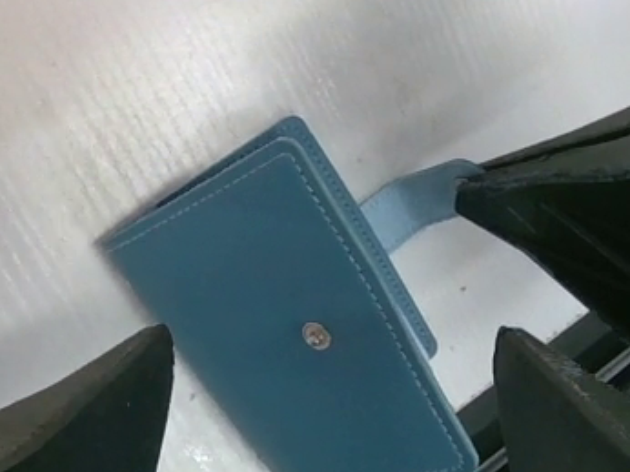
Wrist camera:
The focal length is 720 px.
**Question:** From the camera, how far is the spot at (417, 79)? Use cm. No need to be exact.
**Answer:** 27

**Question:** From the camera, how far is the card holder at pixel (290, 334)? Use cm. No need to be exact.
**Answer:** 21

**Question:** From the camera, how far is the spot at (132, 321)? Use cm. No need to be exact.
**Answer:** 23

